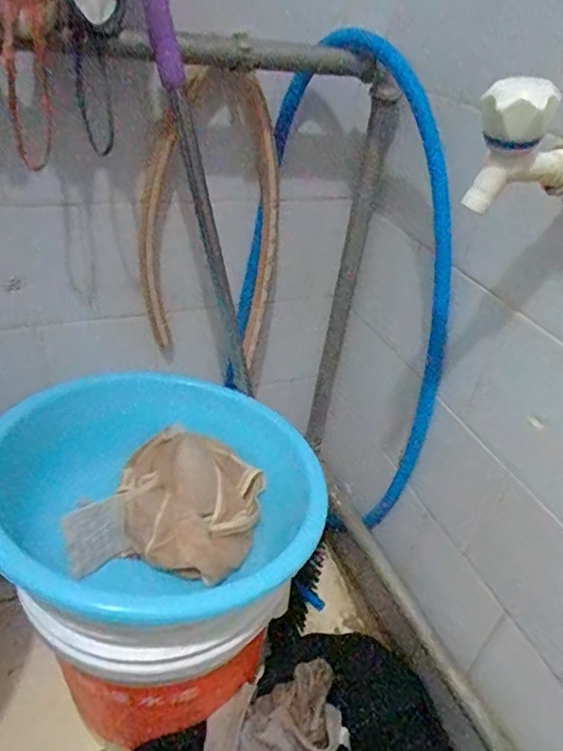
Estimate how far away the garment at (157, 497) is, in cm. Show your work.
Opposite edges: (64, 517), (259, 515)
Real size ≈ 21.6 cm
Size in pixels = √((259 − 64)² + (517 − 515)²) = 195 px
Focal length ≈ 550 px
Distance from the camera = focal length × real size / size in pixels = 550 × 21.6 / 195 = 60.9 cm
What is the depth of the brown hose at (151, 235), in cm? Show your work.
Opposite edges: (185, 80), (171, 351)
Real size ≈ 32.9 cm
Size in pixels = √((185 − 171)² + (351 − 80)²) = 271 px
Distance from the camera = focal length × real size / size in pixels = 550 × 32.9 / 271 = 66.8 cm
